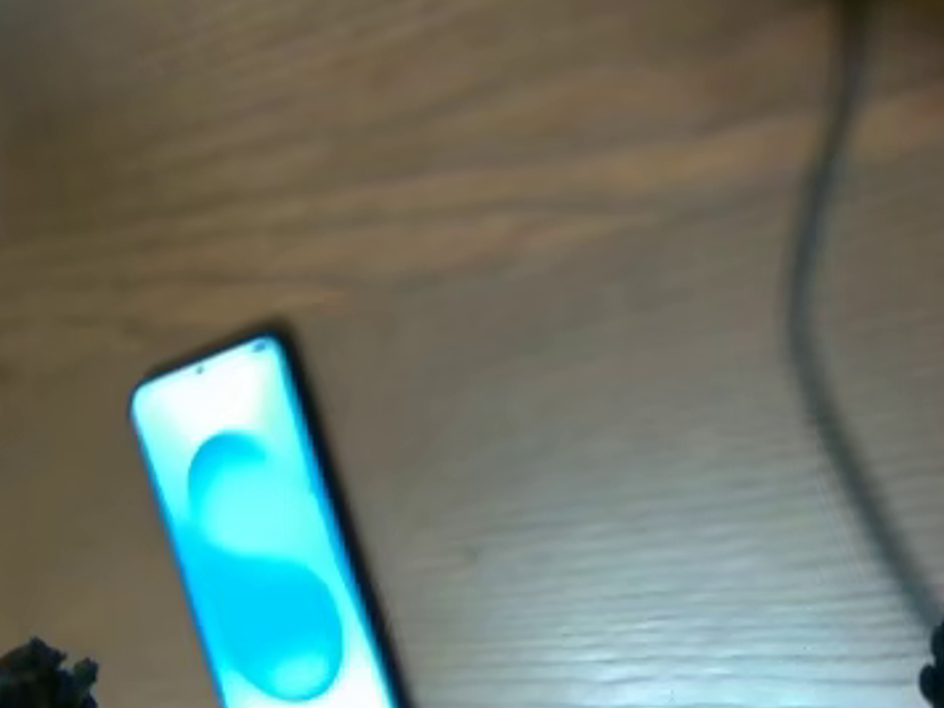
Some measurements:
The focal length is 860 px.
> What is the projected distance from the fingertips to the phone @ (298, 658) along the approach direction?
167 millimetres
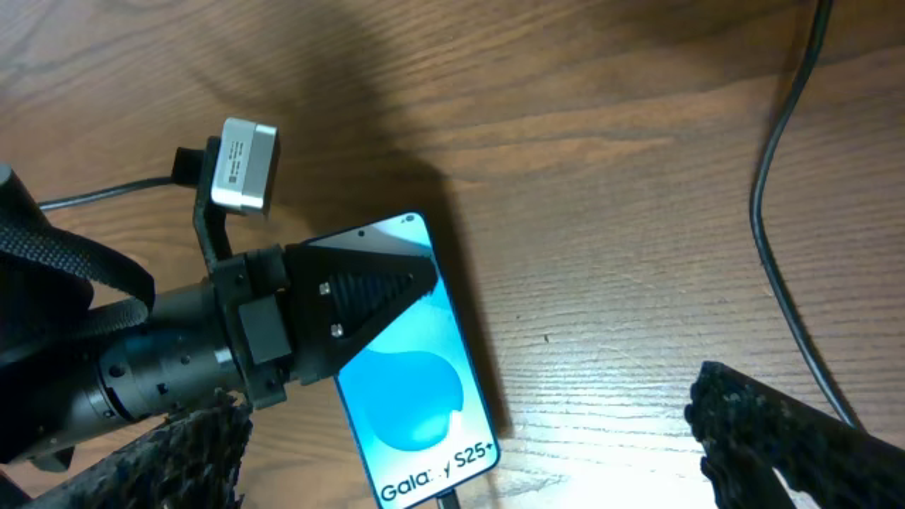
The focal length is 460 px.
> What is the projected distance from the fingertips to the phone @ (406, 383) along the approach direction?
133 millimetres
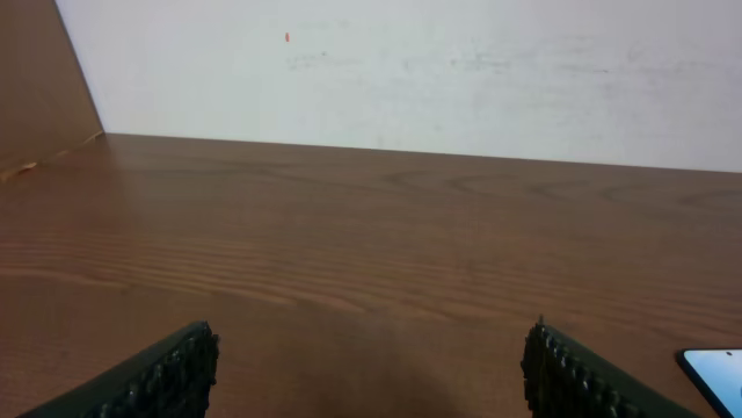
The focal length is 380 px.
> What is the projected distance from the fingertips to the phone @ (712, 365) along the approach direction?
126 millimetres
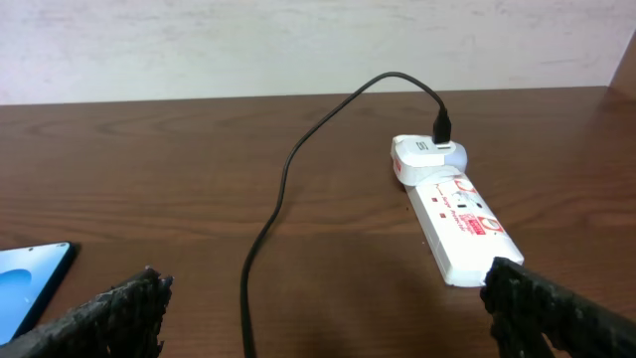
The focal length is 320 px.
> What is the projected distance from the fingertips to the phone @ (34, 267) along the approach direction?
147 millimetres
